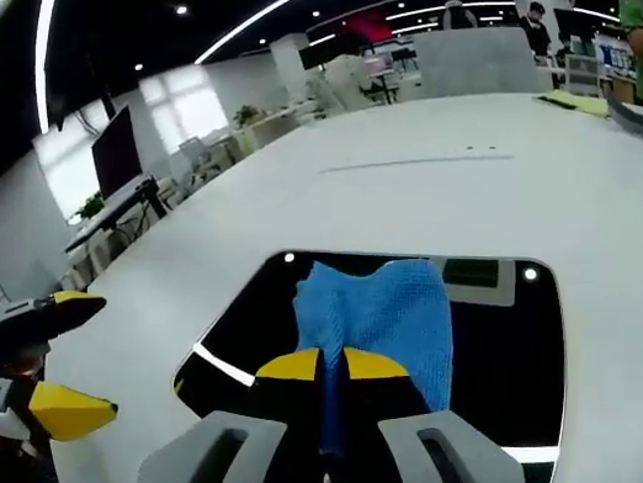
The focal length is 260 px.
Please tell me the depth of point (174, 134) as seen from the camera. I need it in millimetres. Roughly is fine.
3712
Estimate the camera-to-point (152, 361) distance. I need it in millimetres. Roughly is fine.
176
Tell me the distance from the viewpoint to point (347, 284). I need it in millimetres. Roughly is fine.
139
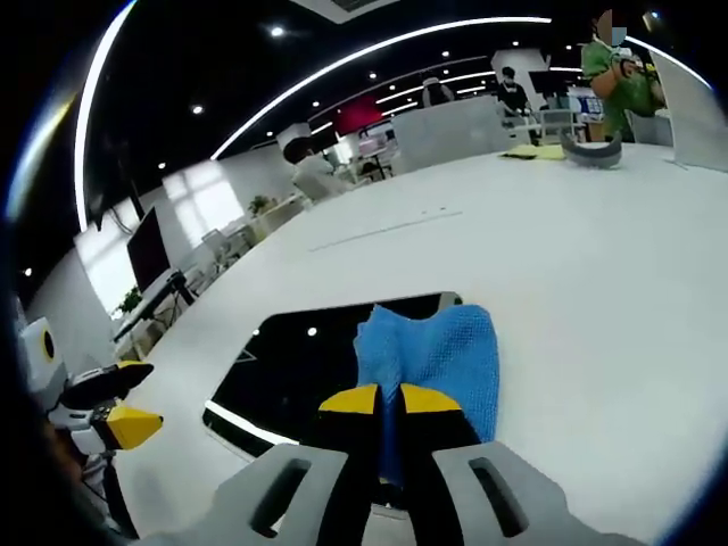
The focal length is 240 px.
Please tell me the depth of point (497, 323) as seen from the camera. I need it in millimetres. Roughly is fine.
145
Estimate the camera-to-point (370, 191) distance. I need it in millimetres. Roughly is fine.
767
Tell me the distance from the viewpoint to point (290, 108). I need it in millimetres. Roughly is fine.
3945
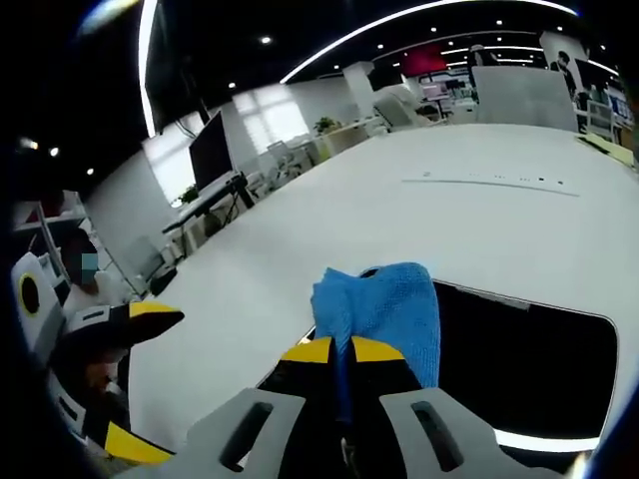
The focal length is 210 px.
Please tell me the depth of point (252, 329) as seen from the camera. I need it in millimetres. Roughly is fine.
184
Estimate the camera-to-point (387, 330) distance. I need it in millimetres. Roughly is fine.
113
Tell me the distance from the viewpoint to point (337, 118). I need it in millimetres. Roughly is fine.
4697
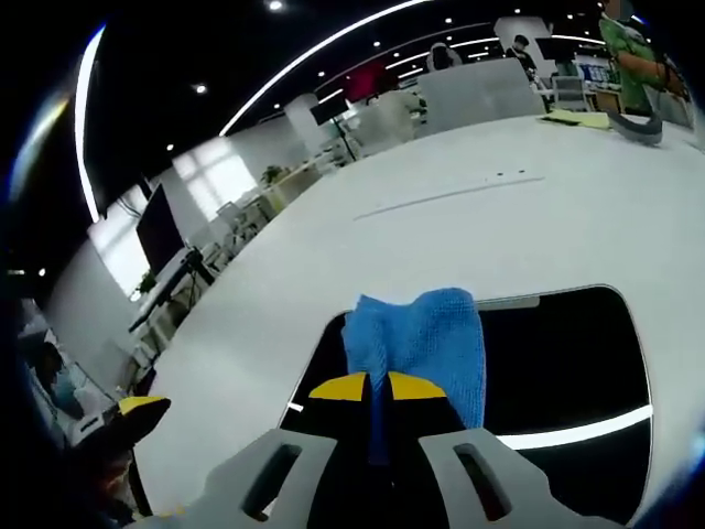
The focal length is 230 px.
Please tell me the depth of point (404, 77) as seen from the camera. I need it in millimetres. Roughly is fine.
3935
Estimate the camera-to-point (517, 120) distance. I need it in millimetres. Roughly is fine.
501
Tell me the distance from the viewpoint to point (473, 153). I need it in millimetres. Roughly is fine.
390
